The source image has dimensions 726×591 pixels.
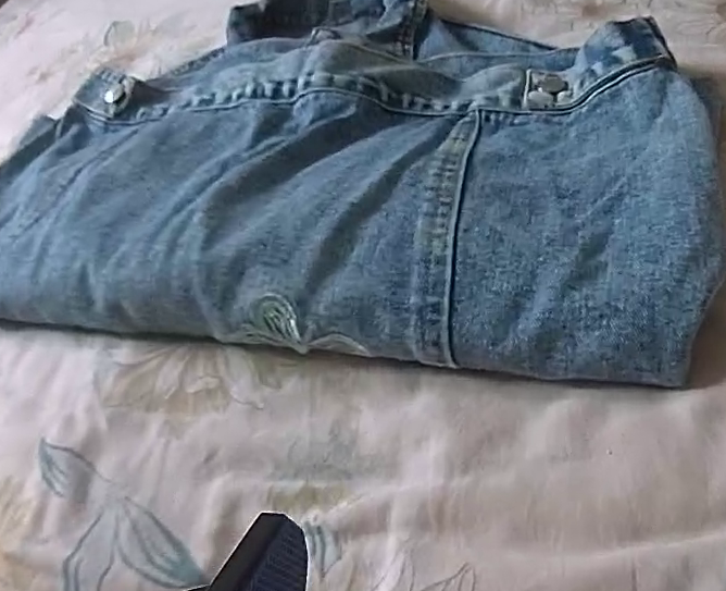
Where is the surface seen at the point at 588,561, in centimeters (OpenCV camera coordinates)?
(7.3, 8.9, 20.3)

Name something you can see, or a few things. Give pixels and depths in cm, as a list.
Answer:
- folded blue denim jacket (346, 218): 29.4 cm

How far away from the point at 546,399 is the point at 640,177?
0.114 meters

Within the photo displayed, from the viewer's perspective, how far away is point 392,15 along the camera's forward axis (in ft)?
1.481

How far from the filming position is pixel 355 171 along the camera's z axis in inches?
12.75

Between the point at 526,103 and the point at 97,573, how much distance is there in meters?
0.328

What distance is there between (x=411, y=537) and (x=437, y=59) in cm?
32.0

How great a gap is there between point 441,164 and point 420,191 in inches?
1.04

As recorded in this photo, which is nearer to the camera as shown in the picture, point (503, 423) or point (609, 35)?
point (503, 423)

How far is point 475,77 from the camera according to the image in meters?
0.402

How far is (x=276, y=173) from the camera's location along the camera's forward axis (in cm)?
34.4

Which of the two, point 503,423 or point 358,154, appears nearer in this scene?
point 503,423

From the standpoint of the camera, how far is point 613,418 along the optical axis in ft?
0.776

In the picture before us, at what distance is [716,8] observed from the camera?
418 millimetres

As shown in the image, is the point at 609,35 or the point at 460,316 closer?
the point at 460,316

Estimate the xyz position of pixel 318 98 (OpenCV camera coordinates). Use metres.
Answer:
(-0.030, -0.116, 0.389)

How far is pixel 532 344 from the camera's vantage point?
0.249m

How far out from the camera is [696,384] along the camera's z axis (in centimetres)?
23.4
